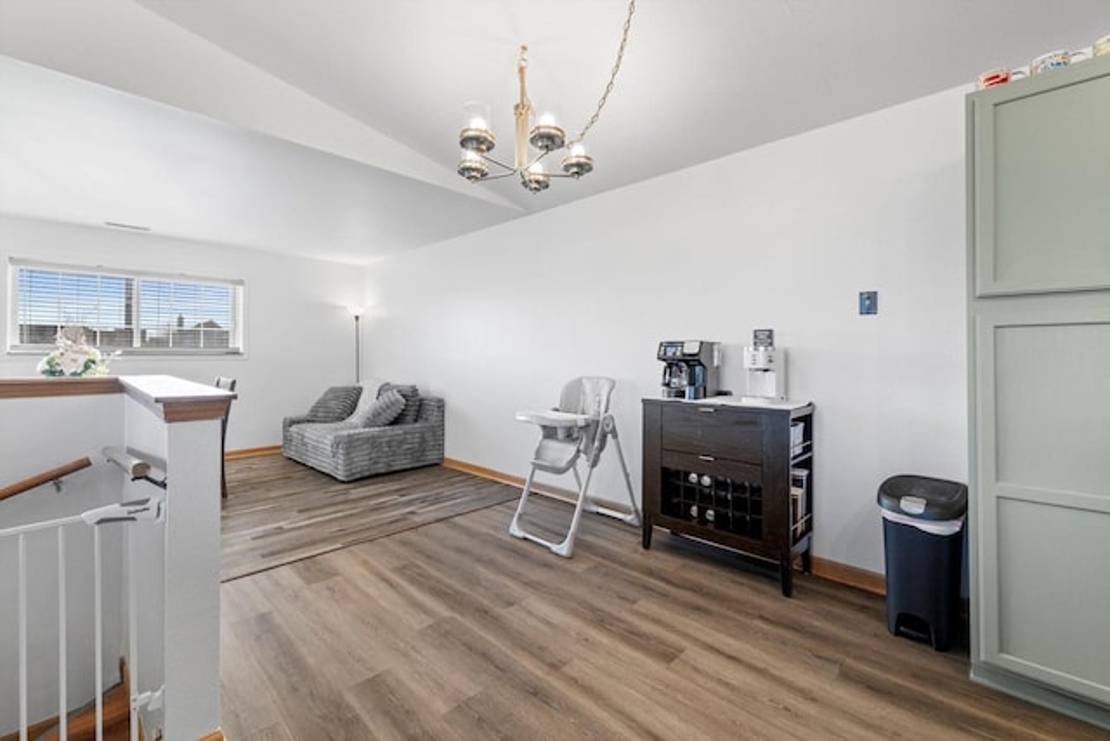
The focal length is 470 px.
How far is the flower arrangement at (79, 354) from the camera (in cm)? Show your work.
Opposite edges: (44, 355), (118, 355)
Actual size ≈ 34.9 cm
Size in pixels = 118 − 44 = 74 px
Distance = focal length × actual size / size in pixels = 470 × 34.9 / 74 = 221.7 cm
